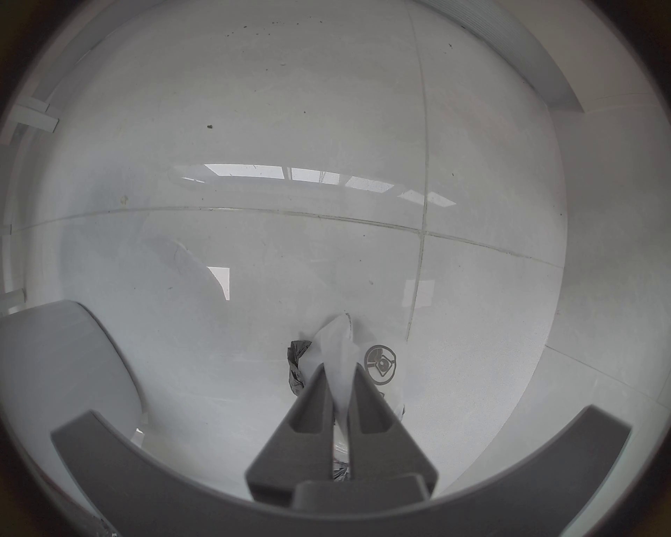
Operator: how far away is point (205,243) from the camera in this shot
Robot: 11.6 cm
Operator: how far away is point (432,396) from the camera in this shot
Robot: 19.0 cm
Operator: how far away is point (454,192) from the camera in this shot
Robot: 15.2 cm
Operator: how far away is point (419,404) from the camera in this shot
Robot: 18.8 cm
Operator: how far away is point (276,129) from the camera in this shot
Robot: 11.4 cm
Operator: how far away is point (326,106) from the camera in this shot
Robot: 11.8 cm
